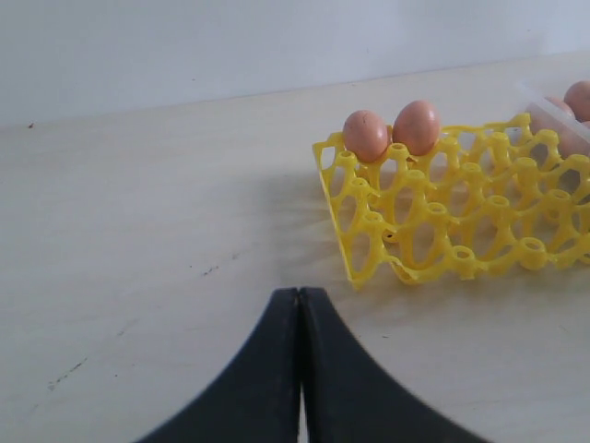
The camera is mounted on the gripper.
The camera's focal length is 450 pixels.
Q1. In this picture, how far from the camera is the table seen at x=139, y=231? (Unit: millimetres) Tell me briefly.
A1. The table seen at x=139, y=231 sits 422 mm from the camera.

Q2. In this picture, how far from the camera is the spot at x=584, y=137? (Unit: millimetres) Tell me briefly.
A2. The spot at x=584, y=137 sits 404 mm from the camera.

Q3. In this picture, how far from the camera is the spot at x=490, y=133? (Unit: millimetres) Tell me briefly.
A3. The spot at x=490, y=133 sits 439 mm from the camera.

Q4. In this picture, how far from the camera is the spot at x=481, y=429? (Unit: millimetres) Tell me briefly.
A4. The spot at x=481, y=429 sits 256 mm from the camera.

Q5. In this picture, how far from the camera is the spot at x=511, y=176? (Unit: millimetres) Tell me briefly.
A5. The spot at x=511, y=176 sits 395 mm from the camera.

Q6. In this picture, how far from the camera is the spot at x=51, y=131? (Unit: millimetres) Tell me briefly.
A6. The spot at x=51, y=131 sits 612 mm from the camera.

